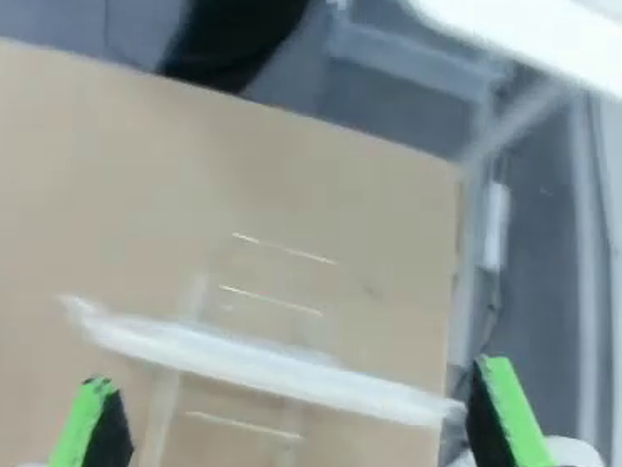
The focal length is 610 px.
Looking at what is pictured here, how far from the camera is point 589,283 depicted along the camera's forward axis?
5.462 ft

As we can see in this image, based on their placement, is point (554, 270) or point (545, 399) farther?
point (554, 270)

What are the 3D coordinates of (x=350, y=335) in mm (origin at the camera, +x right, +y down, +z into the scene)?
(30, 77, 457)

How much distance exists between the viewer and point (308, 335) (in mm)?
448

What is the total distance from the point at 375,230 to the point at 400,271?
40mm

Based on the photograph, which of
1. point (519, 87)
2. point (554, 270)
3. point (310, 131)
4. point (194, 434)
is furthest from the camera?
point (519, 87)

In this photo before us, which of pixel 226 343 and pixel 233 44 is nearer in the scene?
pixel 226 343

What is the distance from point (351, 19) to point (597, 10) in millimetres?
992

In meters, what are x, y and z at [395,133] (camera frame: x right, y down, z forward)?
(0.234, -0.279, 1.672)

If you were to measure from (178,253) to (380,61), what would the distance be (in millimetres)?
1406

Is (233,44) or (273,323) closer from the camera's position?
(273,323)

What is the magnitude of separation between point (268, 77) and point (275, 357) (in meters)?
1.428

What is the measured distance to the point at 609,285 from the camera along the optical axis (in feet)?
5.374

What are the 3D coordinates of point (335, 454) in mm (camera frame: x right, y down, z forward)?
(17, 159, 421)

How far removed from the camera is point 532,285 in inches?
63.84

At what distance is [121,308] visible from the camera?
417mm

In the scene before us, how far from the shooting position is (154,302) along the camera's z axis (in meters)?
0.426

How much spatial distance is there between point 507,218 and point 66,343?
148.0 centimetres

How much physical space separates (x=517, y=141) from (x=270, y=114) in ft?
4.828

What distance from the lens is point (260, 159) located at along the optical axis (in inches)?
19.30

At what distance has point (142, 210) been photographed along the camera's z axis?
0.448m

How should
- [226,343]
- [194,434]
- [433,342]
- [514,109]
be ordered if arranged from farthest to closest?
[514,109]
[433,342]
[194,434]
[226,343]

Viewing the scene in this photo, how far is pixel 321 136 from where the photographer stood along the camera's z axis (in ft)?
1.688
